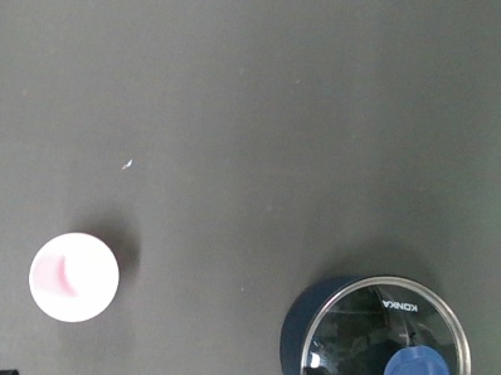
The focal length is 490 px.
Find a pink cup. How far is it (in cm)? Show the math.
Pixel: (73, 277)
Edges: (29, 278), (118, 278)
Size in the image = 118 - 29 = 89 px
Actual size: about 7.7 cm
Depth = focal length * actual size / size in the image = 490 * 7.7 / 89 = 42.4 cm
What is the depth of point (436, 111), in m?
0.572
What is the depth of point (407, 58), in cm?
57.0
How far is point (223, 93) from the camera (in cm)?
53.8
